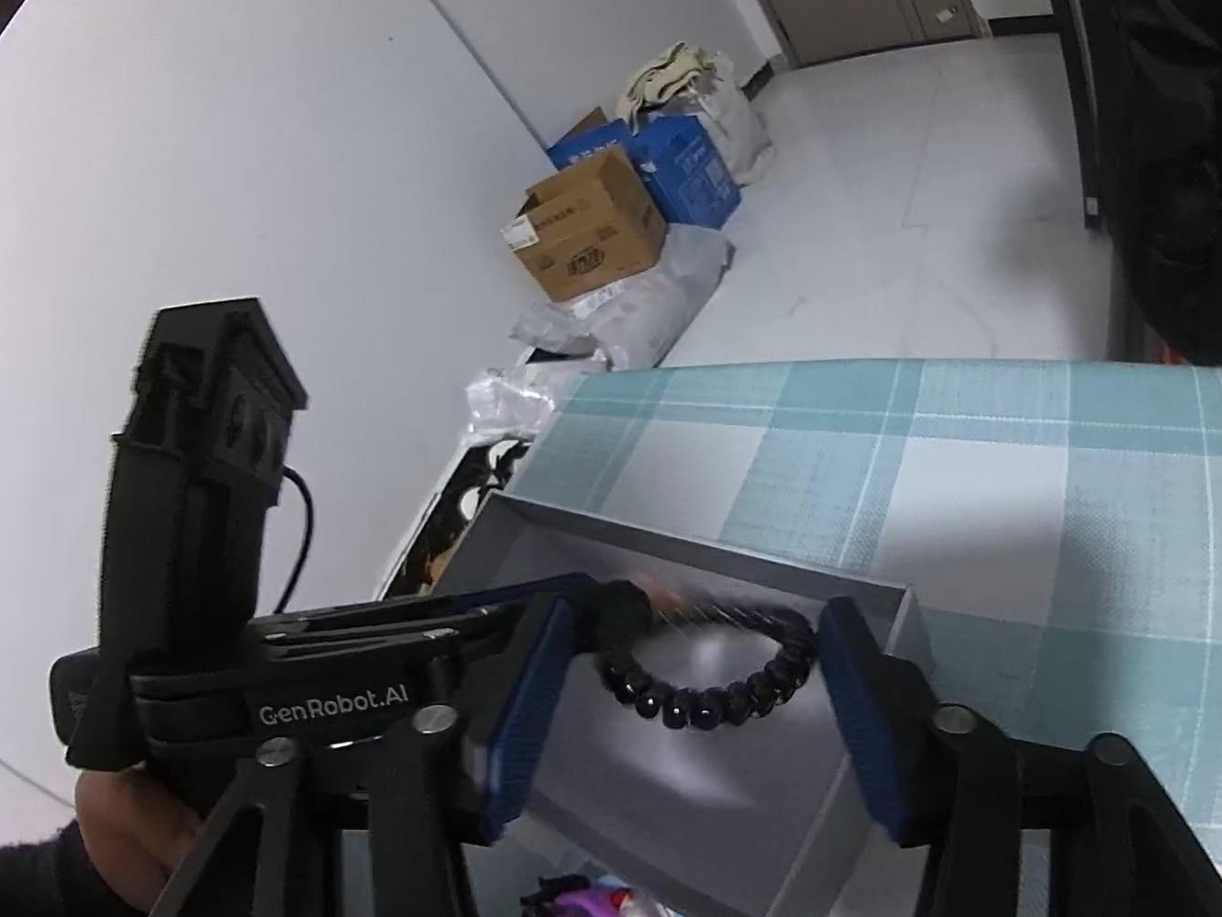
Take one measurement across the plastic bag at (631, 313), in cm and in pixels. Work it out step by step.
Physical size: about 39.6 cm
Endpoints: (565, 353), (729, 257)
Apparent size = sqrt((729 - 565)^2 + (353 - 257)^2) = 190 px
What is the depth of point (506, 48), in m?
1.02
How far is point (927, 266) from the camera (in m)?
0.91
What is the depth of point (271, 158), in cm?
67.6
